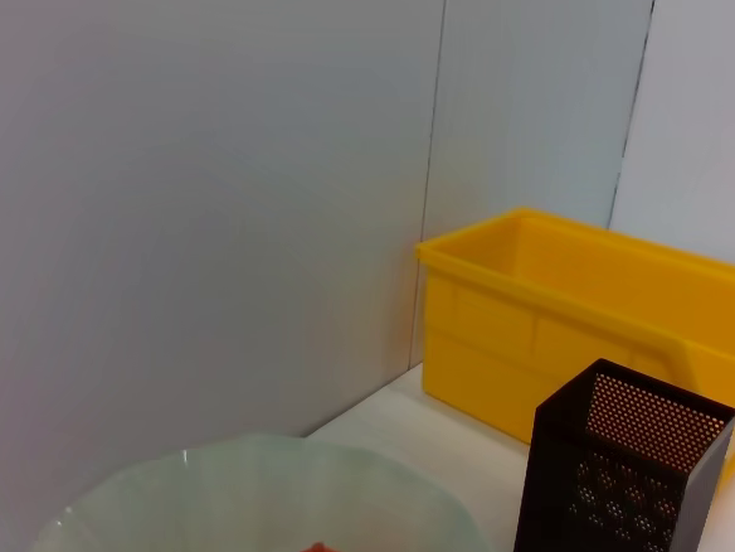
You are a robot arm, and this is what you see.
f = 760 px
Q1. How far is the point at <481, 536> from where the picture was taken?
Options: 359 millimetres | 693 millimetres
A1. 359 millimetres

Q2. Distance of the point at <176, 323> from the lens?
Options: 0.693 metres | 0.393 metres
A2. 0.393 metres

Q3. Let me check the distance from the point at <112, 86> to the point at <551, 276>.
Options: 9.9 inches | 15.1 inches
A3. 15.1 inches

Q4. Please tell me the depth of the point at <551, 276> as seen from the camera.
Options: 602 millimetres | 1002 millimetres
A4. 602 millimetres

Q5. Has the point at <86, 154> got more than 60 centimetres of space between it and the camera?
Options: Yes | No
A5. No

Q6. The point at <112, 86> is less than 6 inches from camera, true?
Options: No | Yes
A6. No

